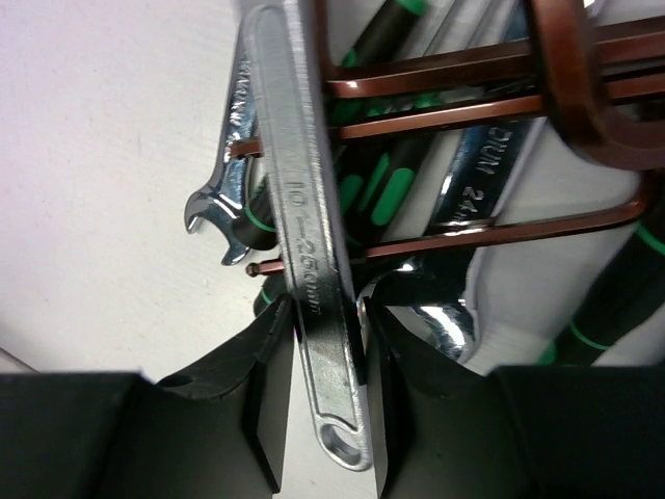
Taking depth into account, the silver adjustable wrench at pixel x=301, y=260 and the open-end wrench at pixel x=213, y=208 are 2.3 inches apart.
In the real scene, the surface at x=192, y=455 and the surface at x=521, y=138 are separated by 4.0 inches, point to point.
Between the silver adjustable wrench at pixel x=301, y=260 and the open-end wrench at pixel x=213, y=208, the greater distance from the camera belongs to the open-end wrench.
The photo places the surface at x=192, y=455 at a depth of 2.0 inches.
